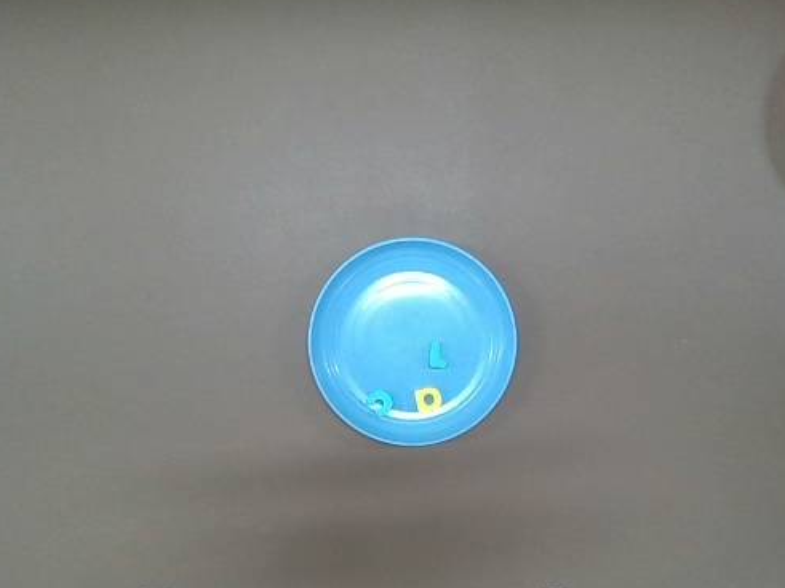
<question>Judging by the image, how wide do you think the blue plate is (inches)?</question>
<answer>7.7</answer>
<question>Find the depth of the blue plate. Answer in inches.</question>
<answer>23.7</answer>
